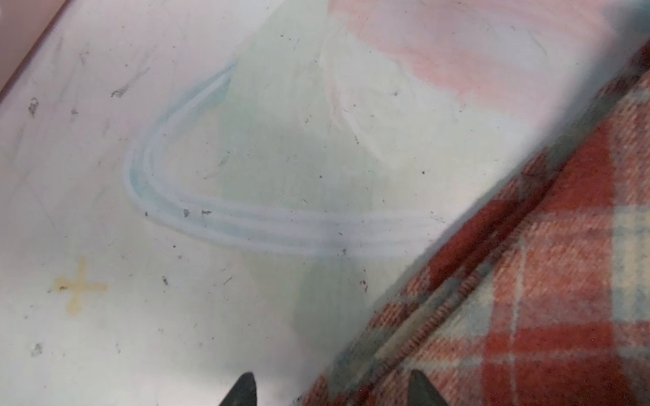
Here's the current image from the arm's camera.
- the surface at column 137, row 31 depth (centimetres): 14.4
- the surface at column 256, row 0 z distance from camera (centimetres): 14.4
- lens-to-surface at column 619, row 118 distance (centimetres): 11.7
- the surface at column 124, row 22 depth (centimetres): 14.5
